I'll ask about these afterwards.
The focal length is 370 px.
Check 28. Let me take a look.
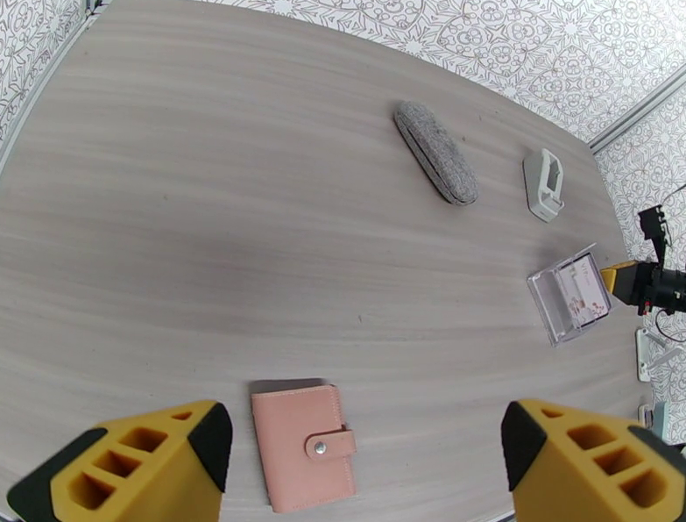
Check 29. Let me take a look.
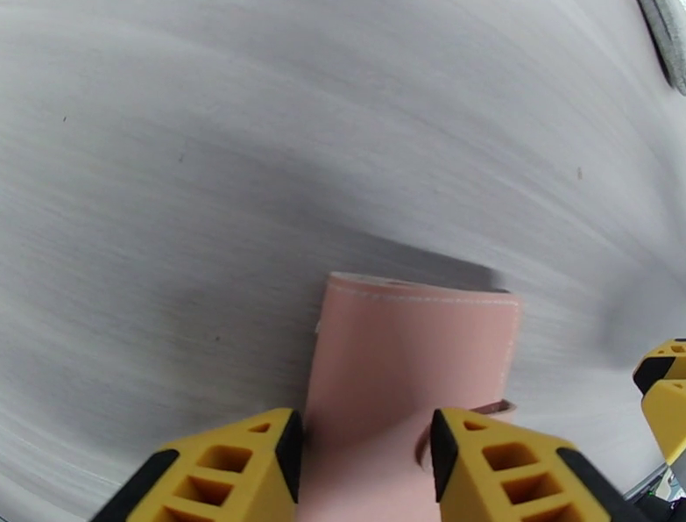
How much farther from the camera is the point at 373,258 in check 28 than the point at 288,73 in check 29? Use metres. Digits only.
0.284
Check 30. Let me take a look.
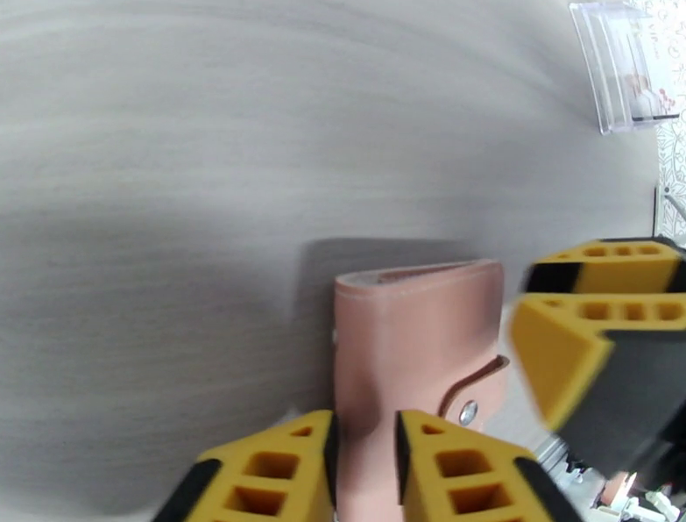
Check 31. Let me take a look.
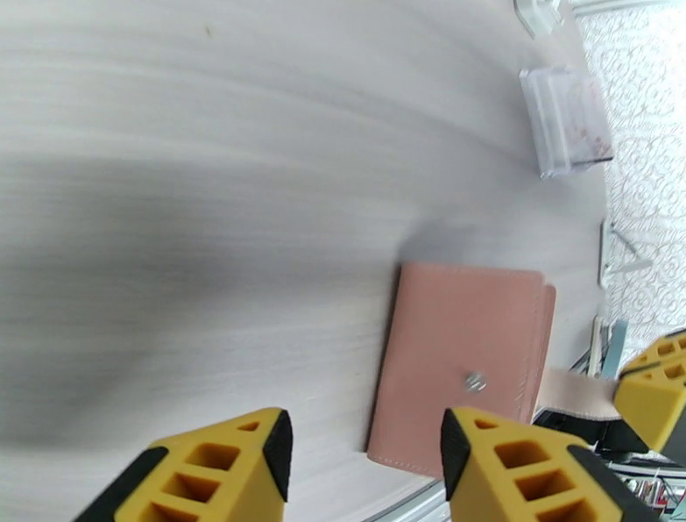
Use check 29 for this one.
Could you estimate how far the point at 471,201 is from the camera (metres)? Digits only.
0.121
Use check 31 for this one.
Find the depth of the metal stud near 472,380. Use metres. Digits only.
0.152
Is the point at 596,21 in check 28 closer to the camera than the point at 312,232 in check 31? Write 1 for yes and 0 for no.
0
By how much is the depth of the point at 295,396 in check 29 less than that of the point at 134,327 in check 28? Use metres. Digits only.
0.156
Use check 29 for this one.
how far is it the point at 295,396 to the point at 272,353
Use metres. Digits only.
0.016
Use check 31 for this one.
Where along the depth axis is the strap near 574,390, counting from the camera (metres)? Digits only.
0.142
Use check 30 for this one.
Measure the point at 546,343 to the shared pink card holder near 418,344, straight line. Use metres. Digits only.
0.037
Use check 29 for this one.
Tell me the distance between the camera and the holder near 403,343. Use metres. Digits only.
0.094
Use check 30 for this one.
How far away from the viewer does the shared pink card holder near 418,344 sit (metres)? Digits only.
0.101
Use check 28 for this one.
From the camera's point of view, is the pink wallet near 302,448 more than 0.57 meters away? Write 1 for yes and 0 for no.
0
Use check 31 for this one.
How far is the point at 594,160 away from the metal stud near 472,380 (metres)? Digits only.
0.293
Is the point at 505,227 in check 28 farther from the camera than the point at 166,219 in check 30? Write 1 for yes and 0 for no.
1
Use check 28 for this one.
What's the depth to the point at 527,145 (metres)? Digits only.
0.617
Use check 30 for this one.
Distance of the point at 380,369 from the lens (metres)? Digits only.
0.094
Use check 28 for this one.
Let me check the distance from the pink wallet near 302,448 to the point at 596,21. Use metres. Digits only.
0.817
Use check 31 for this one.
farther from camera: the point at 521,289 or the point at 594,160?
point at 594,160
